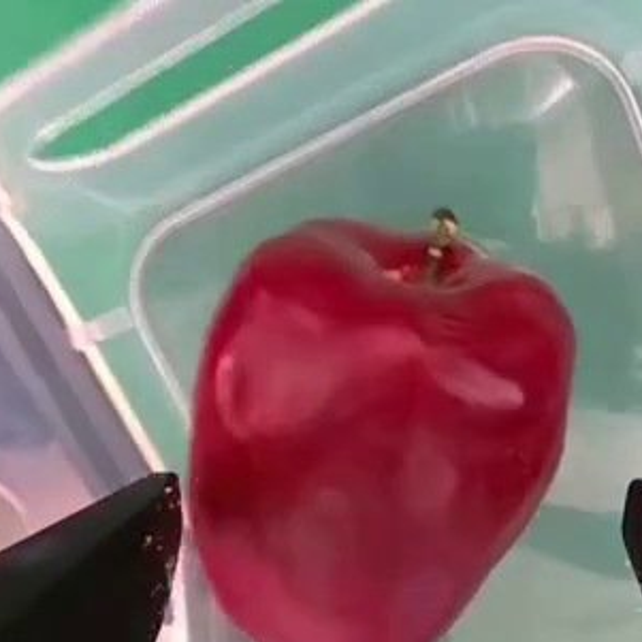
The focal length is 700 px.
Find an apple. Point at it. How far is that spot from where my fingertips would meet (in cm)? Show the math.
Where the fingertips would meet: at (412, 509), depth ≈ 10.9 cm
Apple: at (378, 436), depth ≈ 9.6 cm
Forward = object depth − fingertip depth = 9.6 − 10.9 = -1.3 cm
Right of the fingertips ≈ -0.6 cm
Down from the fingertips ≈ -1.2 cm
Total distance = √(forward² + right² + down²) = √((-1.3)² + (-0.6)² + (-1.2)²) = 1.9 cm
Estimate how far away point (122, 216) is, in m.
0.169
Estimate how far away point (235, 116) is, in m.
0.156
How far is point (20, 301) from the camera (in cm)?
18.3
